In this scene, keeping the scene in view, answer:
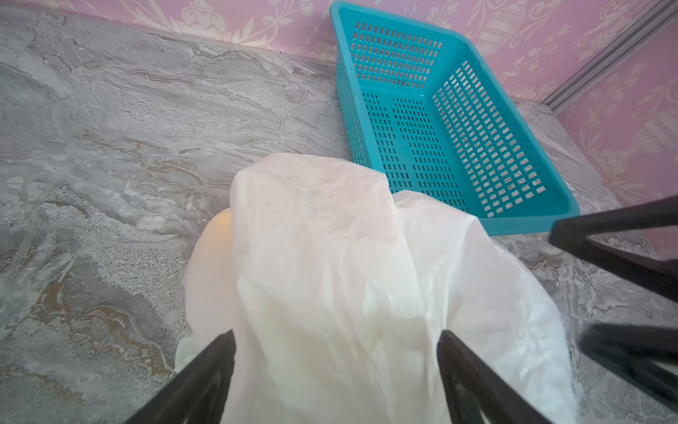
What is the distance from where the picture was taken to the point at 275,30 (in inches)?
16.73

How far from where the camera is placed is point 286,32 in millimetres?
429

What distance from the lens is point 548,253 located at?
38.6cm

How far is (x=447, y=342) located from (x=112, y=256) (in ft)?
0.933

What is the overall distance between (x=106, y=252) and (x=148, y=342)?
0.295 feet

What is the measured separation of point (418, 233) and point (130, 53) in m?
0.449

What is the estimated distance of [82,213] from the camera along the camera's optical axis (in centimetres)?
23.1

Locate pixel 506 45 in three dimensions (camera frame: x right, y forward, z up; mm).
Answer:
(370, 516, 330)

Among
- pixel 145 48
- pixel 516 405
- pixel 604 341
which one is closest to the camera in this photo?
pixel 516 405

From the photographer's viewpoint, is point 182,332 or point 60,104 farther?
point 60,104

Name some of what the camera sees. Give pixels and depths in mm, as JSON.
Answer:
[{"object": "teal perforated basket", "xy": [440, 121], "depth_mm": 453}]

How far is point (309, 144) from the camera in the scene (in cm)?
35.1

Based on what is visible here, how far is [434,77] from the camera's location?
1.513ft

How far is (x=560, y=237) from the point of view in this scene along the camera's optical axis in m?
0.133

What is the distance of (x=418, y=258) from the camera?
11.9 centimetres

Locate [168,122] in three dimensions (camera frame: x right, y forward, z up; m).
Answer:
(-0.213, 0.302, 0.101)

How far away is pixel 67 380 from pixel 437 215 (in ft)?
0.944

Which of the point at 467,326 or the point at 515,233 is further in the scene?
the point at 515,233
